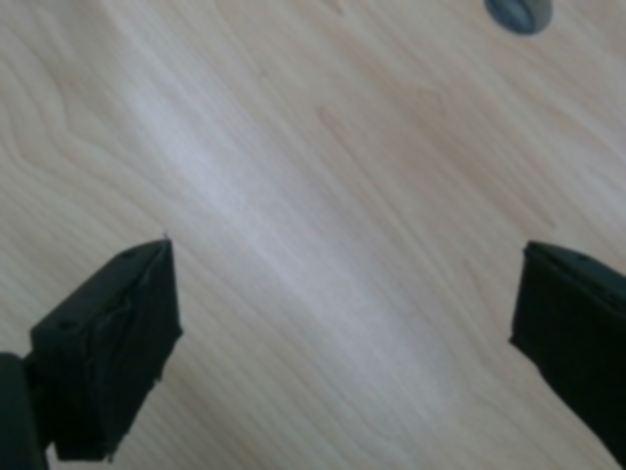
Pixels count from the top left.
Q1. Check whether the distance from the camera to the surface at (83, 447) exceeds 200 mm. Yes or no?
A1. No.

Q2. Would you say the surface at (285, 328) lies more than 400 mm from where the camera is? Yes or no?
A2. No.

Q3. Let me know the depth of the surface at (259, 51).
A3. 235 mm.

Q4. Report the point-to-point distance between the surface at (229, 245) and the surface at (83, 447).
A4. 149 mm.

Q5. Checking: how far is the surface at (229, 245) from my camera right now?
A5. 212 mm.

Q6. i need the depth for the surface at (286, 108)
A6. 231 mm.

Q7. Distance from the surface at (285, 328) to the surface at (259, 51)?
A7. 150 mm.

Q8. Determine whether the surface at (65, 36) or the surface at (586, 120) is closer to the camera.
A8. The surface at (65, 36).

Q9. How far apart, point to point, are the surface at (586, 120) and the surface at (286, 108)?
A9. 193 mm.

